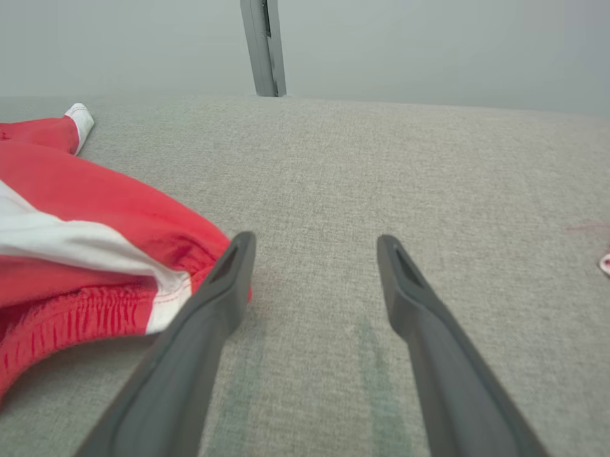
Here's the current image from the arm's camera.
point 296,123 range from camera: 28.3 cm
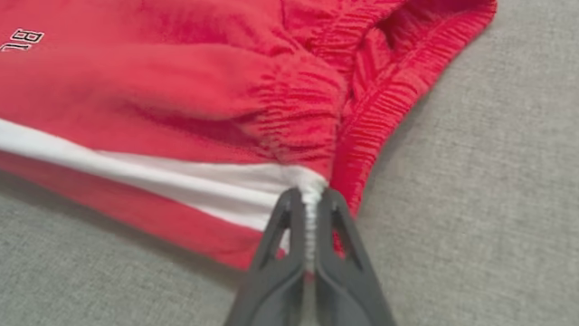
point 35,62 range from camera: 18.0 cm
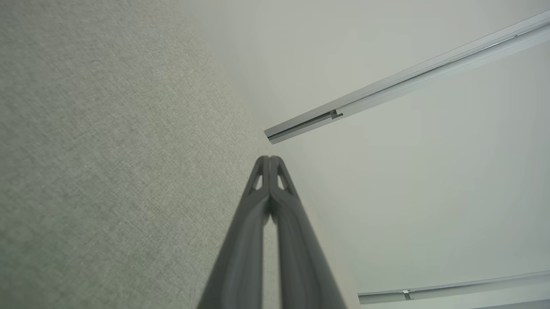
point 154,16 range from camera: 25.4 cm
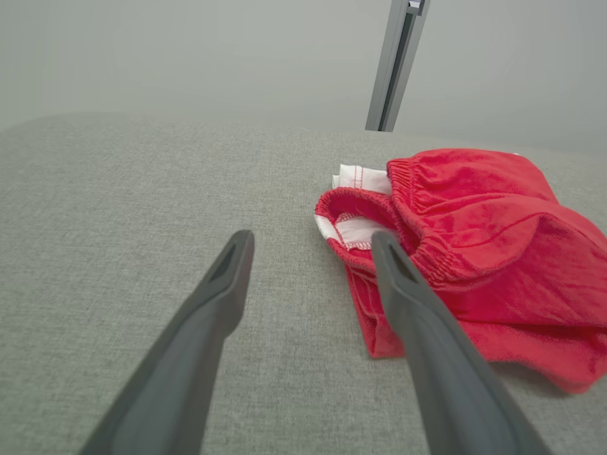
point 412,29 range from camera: 55.7 cm
